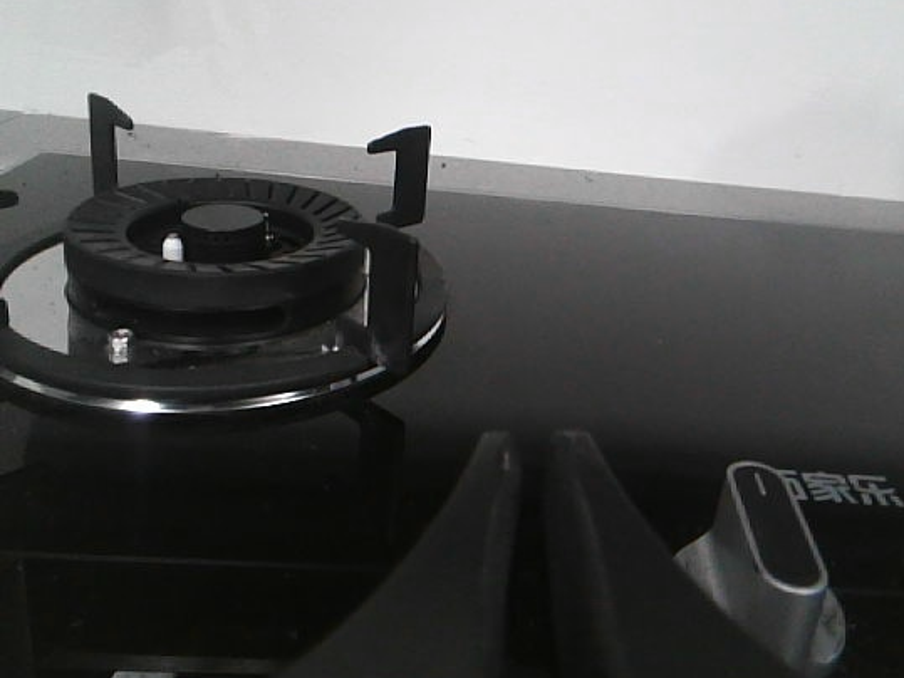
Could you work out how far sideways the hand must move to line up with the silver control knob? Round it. 5 cm to the right to line up with the silver control knob.
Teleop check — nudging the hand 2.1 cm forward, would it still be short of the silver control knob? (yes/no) yes
